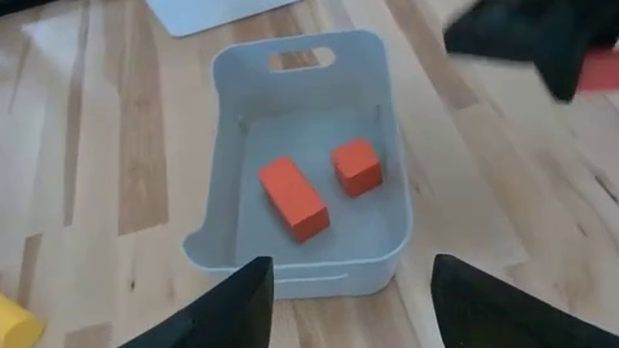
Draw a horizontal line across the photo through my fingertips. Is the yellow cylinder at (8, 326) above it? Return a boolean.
False
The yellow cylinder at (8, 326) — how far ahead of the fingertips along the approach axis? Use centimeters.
14.5
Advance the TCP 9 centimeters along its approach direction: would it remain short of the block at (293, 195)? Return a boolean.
True
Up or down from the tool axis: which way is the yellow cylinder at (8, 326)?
down
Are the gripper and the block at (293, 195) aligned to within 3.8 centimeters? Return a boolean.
False
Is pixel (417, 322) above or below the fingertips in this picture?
Below
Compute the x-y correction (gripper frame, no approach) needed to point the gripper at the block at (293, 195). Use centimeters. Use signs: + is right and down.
-2.7, 4.8
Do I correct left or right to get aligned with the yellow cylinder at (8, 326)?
left
